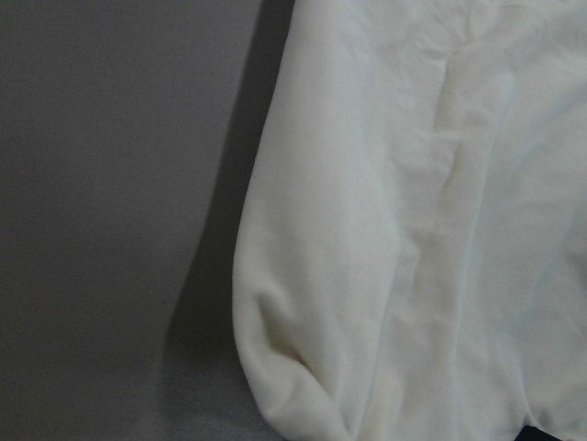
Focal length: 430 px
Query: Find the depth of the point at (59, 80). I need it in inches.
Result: 5.3 in.
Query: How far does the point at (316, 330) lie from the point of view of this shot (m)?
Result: 0.147 m.
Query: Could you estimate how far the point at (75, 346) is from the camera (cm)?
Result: 13.8 cm.
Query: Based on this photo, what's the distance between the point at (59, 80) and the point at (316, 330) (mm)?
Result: 117 mm.
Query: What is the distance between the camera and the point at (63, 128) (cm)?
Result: 13.6 cm.
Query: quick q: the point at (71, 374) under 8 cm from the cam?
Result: No.
